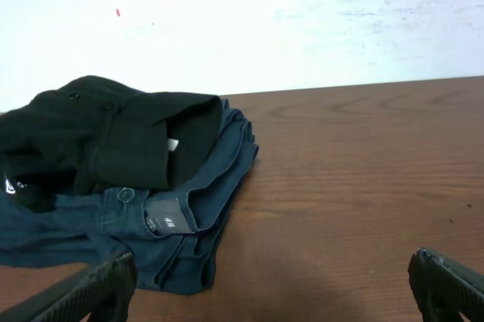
**Do you know how far the fingertips are from the black fabric seen at (x=87, y=135), in cm? Number only.**
26.0

